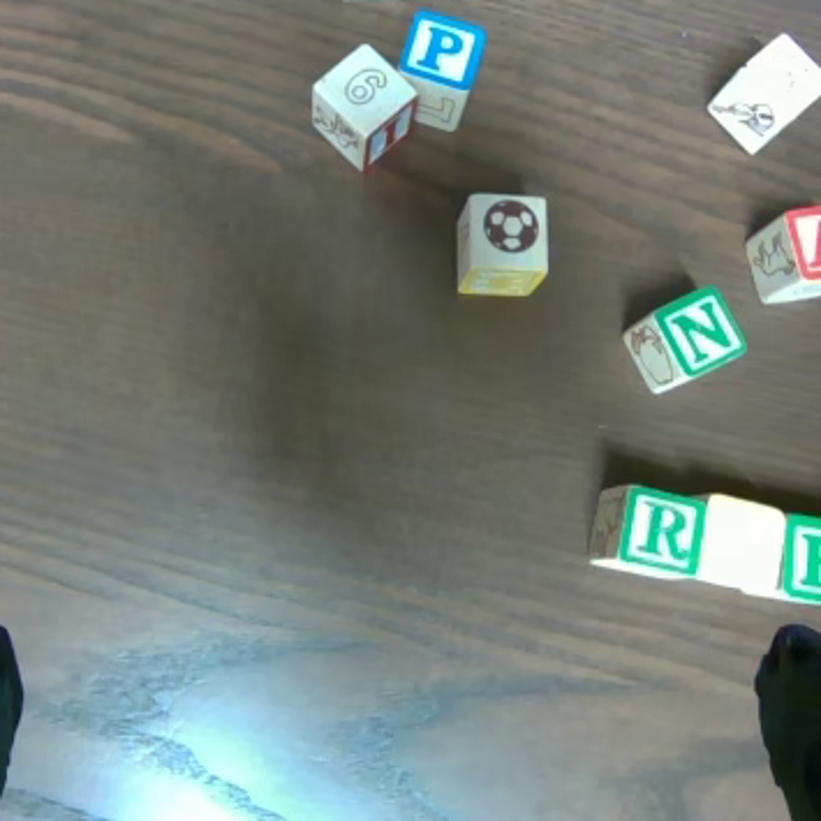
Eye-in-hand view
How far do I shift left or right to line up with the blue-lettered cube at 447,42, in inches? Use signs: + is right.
1.0

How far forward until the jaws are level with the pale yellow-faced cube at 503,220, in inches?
8.4

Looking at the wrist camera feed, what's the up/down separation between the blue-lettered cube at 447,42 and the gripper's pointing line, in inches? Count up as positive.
2.8

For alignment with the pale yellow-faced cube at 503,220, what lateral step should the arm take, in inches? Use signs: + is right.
1.8

